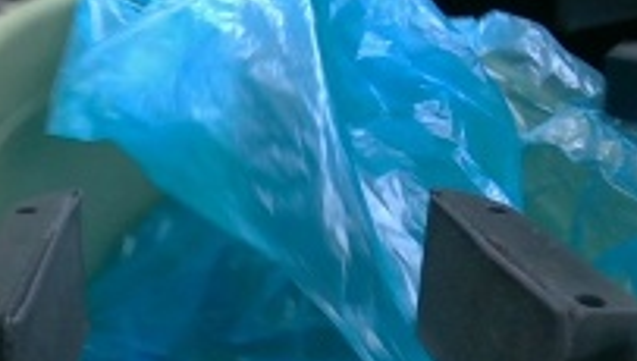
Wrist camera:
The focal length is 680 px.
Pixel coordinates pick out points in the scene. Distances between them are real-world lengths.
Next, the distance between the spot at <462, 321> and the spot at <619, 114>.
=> Around 137 mm, point to point.
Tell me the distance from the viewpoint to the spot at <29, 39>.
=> It's roughly 189 mm from the lens.
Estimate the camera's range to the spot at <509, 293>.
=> 85 mm from the camera.
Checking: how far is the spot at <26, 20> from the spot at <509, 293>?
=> My estimate is 157 mm.
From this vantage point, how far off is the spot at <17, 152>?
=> Close to 196 mm.
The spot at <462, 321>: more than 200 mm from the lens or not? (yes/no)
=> no
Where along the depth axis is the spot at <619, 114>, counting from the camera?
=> It's roughly 211 mm from the lens.
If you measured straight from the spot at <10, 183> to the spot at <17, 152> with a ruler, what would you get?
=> Looks like 10 mm.
